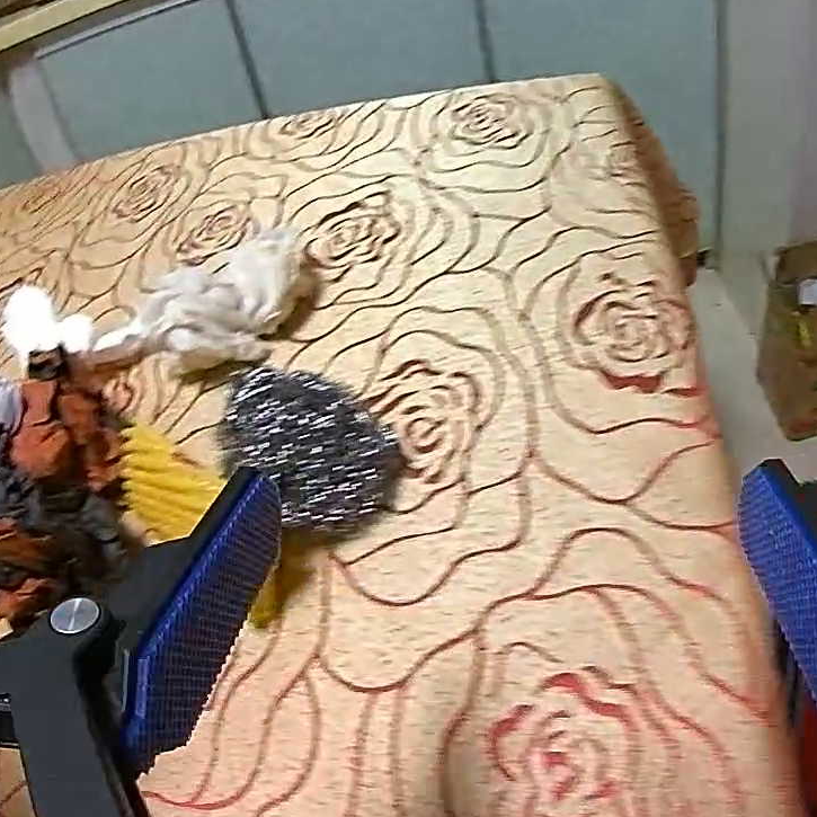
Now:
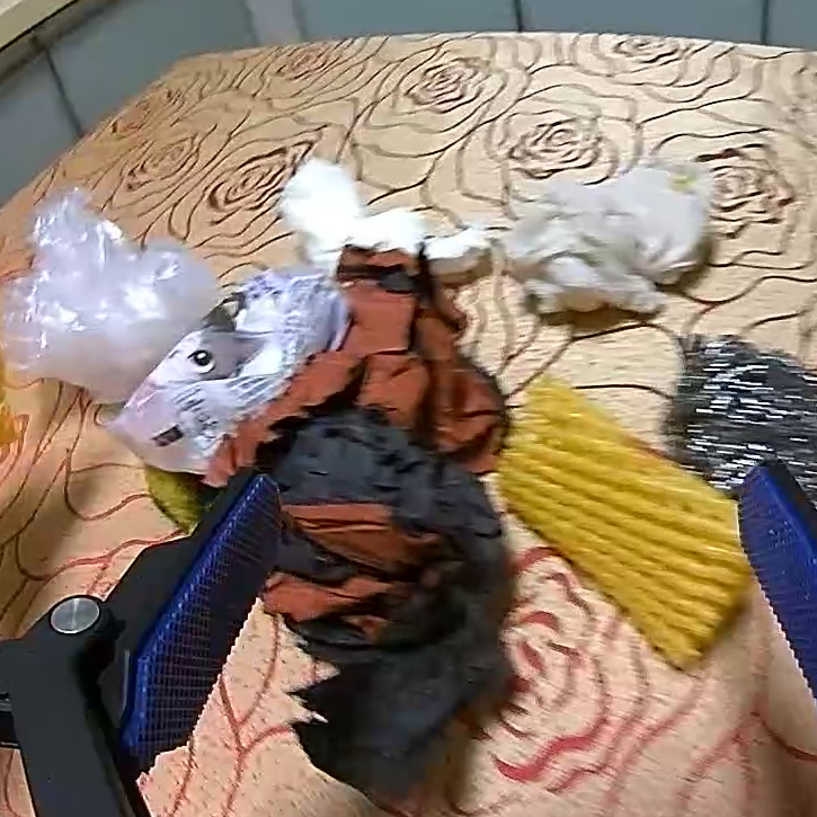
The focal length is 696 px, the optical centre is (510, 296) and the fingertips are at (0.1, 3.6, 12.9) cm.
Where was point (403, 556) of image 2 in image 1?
[37, 554]
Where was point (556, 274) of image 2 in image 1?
[174, 344]
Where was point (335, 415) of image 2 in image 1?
out of view
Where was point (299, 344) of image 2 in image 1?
out of view
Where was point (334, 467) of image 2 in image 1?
out of view
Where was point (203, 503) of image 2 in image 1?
out of view
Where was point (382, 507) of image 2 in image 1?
[11, 520]
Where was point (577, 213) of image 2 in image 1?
[180, 293]
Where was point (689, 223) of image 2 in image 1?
[276, 280]
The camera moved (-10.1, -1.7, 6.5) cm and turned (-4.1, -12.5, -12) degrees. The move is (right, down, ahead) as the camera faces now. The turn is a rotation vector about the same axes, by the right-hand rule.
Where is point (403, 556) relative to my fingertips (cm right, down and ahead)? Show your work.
Match in image 1: (37, 554)
Lens distortion: too large to triangulate
Estimated depth ~ 14.6 cm
Right of the camera ~ -2.4 cm
Down from the camera ~ 5.8 cm
Offset = (right, down, depth) - fingertips = (-2.4, 5.8, 14.6) - (0.1, 3.6, 12.9) = (-2.5, 2.2, 1.7) cm
Between the fingers? no
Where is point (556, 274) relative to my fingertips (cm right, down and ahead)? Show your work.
Match in image 1: (174, 344)
Lens distortion: too large to triangulate
Estimated depth ~ 24.4 cm
Right of the camera = (x - centre x) * depth / focal length = (556 - 510) * 24.4 / 696 = 1.6 cm
Down from the camera = (y - centre y) * depth / focal length = (274 - 296) * 24.4 / 696 = -0.8 cm
Offset = (right, down, depth) - fingertips = (1.6, -0.8, 24.4) - (0.1, 3.6, 12.9) = (1.5, -4.4, 11.5) cm
Between the fingers? no
